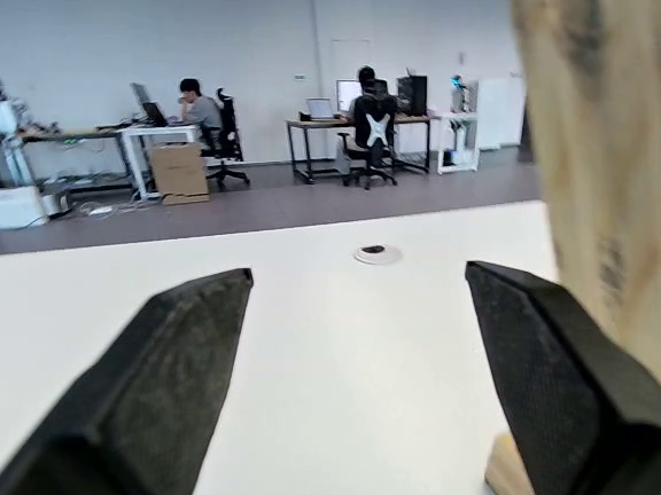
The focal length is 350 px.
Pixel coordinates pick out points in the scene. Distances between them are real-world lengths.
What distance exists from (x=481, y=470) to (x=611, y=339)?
158mm

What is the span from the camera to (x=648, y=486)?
4.3 centimetres

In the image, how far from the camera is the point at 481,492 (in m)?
0.16

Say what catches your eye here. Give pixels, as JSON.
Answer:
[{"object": "standing leg", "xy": [608, 173]}]

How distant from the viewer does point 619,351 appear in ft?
0.18

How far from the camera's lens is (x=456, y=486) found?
166mm

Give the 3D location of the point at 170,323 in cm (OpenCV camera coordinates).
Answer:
(-2.9, 1.4, 6.3)

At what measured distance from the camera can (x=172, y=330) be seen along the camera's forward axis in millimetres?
63

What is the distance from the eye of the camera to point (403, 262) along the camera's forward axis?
42.1 cm

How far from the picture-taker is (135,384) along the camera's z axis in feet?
0.18

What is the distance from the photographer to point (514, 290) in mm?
70

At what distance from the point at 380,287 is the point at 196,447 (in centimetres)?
30.9

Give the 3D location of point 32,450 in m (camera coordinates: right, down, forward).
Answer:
(-0.038, 0.026, 0.044)

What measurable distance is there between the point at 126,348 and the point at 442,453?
18.3cm
